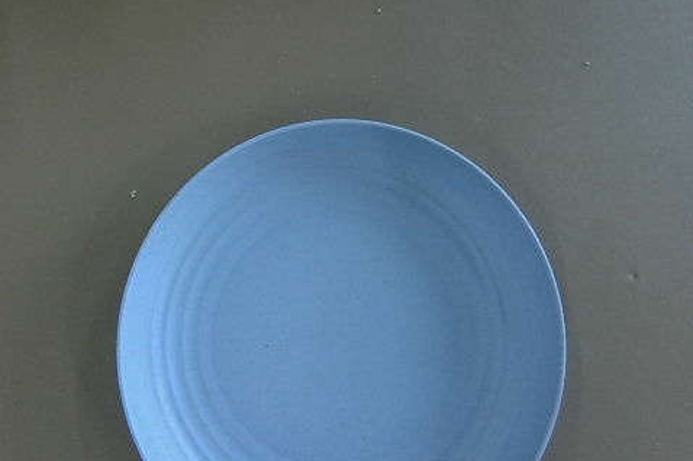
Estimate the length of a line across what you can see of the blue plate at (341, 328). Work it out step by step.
Actual span ≈ 22.8 cm
Opposite edges: (118, 328), (564, 328)
Span in the image = 564 - 118 = 446 px
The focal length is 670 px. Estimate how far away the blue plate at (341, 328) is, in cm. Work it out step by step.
Depth = focal length × actual span / span in the image = 670 × 22.8 / 446 = 34.3 cm
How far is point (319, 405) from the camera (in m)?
0.346
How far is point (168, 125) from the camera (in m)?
0.360
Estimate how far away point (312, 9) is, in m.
0.375
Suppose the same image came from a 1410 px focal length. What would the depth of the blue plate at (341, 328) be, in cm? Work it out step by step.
Depth = focal length × actual span / span in the image = 1410 × 22.8 / 446 = 72.1 cm
